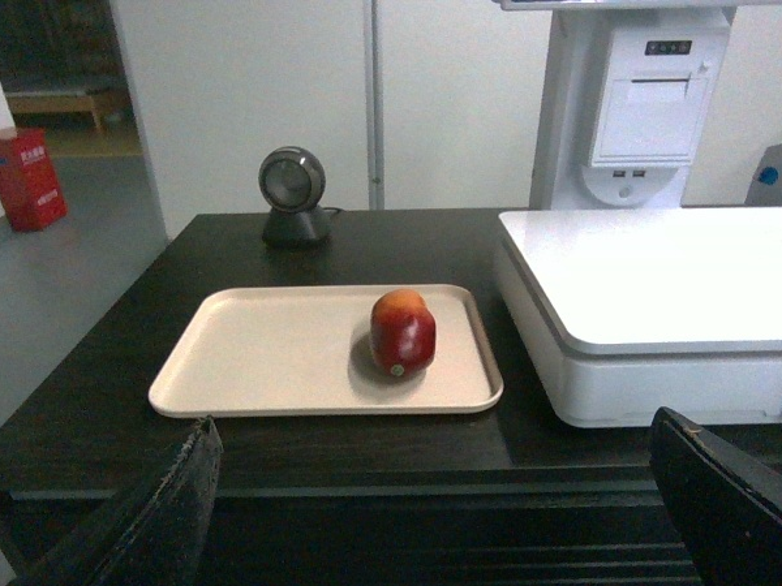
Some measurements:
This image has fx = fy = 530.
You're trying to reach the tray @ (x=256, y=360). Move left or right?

Left

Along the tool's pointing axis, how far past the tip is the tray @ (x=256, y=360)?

343 mm

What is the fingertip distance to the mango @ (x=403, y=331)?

345 mm

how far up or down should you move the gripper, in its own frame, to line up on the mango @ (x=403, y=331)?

Down 161 mm

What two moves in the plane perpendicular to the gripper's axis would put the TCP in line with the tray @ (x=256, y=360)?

Left 132 mm, then down 216 mm

